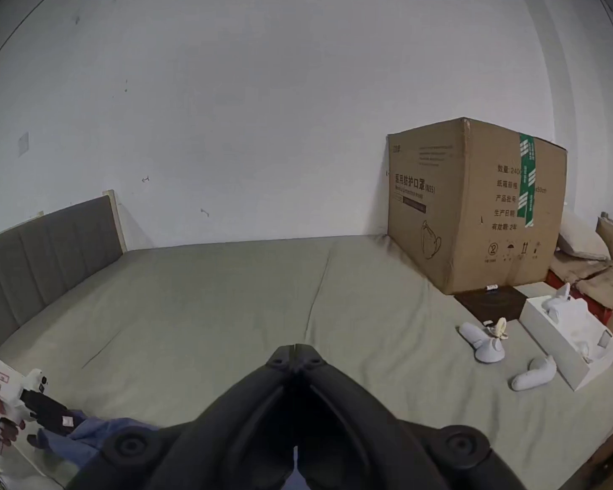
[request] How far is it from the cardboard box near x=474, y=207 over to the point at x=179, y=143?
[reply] 1244 mm
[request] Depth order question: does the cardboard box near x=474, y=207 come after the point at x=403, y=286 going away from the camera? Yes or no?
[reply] no
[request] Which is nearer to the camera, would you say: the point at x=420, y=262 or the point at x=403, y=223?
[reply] the point at x=420, y=262
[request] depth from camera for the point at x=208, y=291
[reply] 700 mm
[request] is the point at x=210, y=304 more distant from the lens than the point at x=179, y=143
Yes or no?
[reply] no
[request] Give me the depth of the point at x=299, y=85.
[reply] 944 mm
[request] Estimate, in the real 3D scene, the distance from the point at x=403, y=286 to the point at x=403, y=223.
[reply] 373 mm
